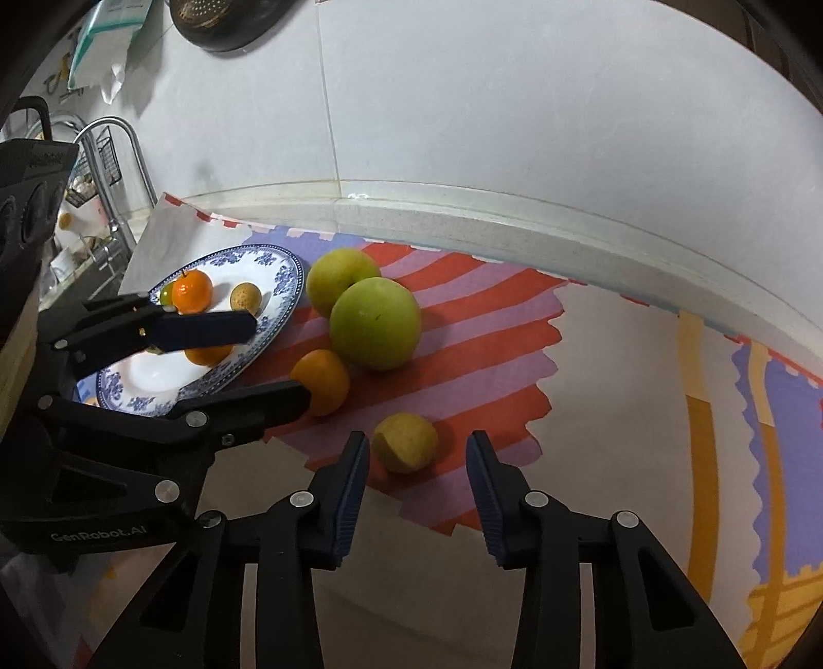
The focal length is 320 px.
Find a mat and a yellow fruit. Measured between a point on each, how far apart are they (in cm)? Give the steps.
Mat: at (463, 330), depth ≈ 19.9 cm
Yellow fruit: at (405, 443), depth ≈ 12.7 cm
Offset in the image plane ≈ 6.2 cm
Depth offset = 19.9 − 12.7 = 7.2 cm
Distance = √(offset in the image plane² + depth offset²) = √(6.2² + 7.2²) = 9.5 cm
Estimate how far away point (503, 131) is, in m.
0.18
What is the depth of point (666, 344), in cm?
17.4
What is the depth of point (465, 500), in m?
0.13
